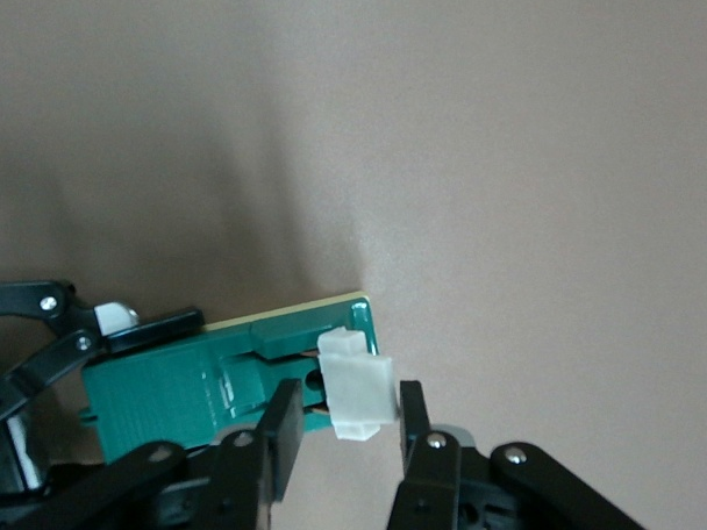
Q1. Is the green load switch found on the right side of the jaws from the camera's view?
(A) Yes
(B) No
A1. (B)

